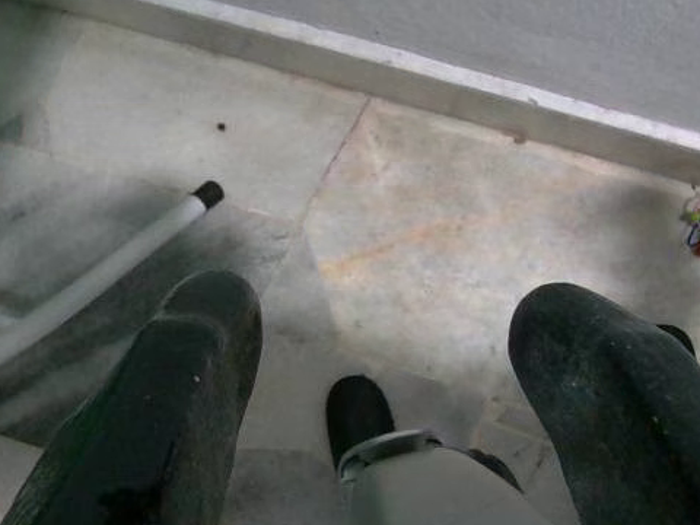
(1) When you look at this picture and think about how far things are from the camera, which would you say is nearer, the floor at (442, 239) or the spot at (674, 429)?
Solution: spot at (674, 429)
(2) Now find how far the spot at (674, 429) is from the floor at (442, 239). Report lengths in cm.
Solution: 61.6
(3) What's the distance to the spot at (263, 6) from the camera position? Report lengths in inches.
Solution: 23.5
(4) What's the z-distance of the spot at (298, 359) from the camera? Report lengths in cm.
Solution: 66.1
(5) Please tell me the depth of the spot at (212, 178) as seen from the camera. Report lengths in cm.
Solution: 69.2
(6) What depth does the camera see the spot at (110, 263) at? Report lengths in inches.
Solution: 24.4
